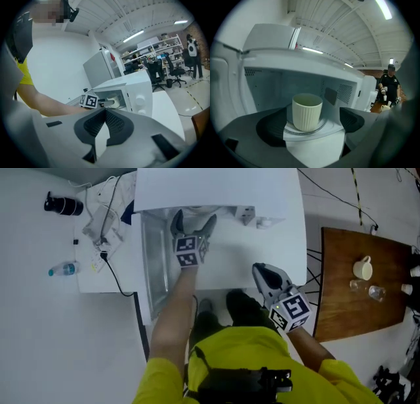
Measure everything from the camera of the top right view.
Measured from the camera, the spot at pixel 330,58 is 4.26 metres away.
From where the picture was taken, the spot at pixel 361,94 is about 0.13 metres away.
